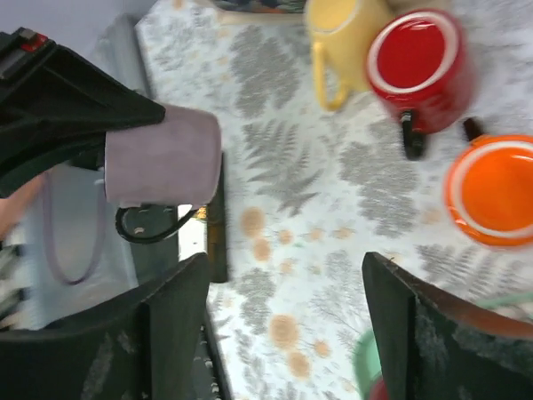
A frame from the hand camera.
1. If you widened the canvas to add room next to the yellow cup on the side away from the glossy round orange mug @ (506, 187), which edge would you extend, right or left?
left
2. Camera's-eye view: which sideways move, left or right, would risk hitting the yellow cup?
right
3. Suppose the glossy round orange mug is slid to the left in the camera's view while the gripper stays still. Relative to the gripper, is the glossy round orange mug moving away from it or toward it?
toward it
